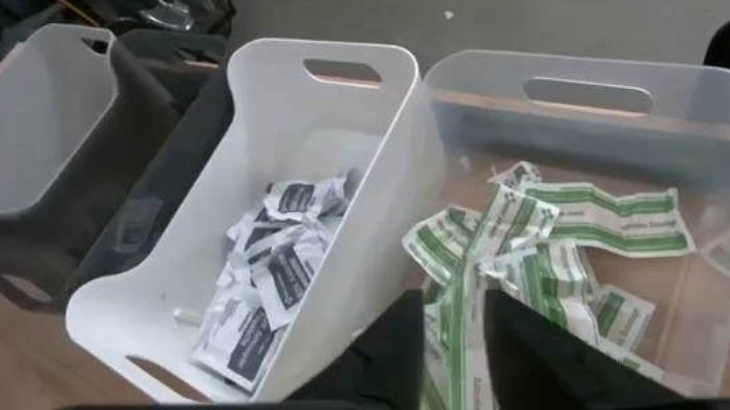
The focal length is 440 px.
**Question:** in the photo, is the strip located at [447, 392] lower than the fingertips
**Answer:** Yes.

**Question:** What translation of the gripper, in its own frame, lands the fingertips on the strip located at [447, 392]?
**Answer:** You'd move 0.3 cm to the right, 7.6 cm down and 5.6 cm forward.

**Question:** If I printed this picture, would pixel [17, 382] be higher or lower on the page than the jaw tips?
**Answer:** Pixel [17, 382] is lower in the picture.

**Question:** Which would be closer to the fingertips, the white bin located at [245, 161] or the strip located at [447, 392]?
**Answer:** The closer one is the strip.

